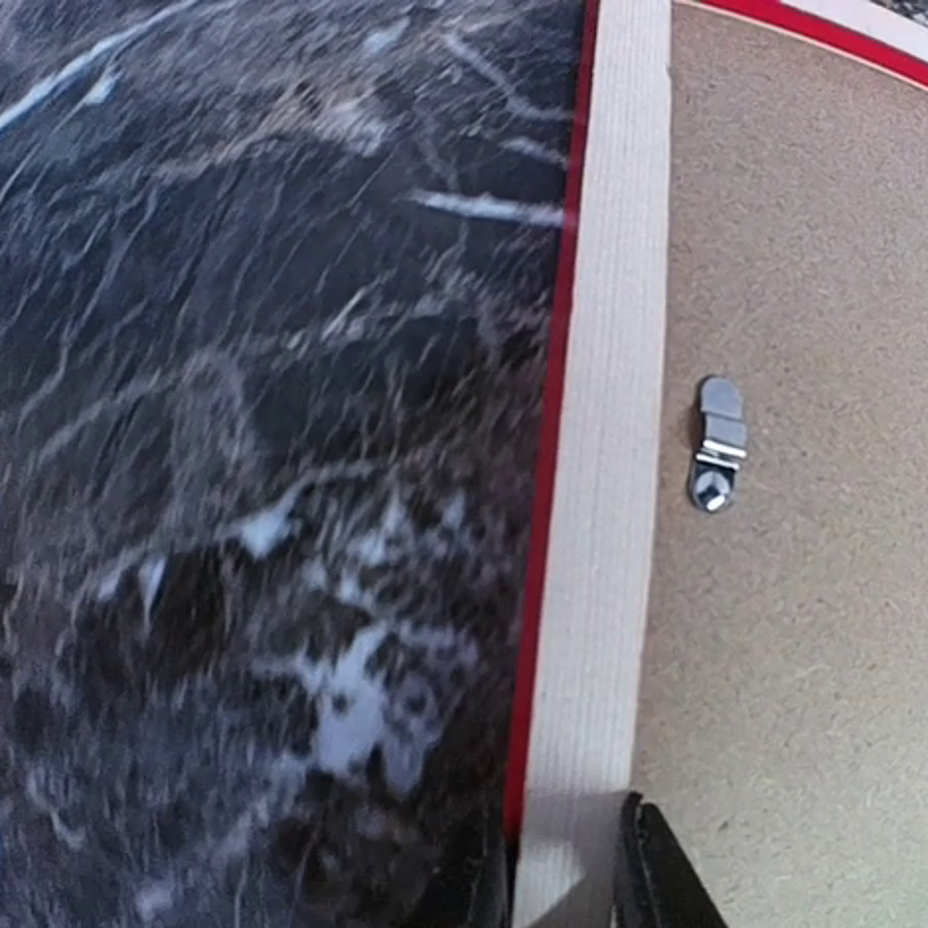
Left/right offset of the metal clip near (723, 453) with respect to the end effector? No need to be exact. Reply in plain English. The lateral move that lines the hand up with the metal clip near (723, 453) is 3 centimetres right.
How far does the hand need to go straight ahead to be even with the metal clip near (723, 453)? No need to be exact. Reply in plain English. In the gripper's forward direction, the gap from the tips to the metal clip near (723, 453) measures 4 centimetres.
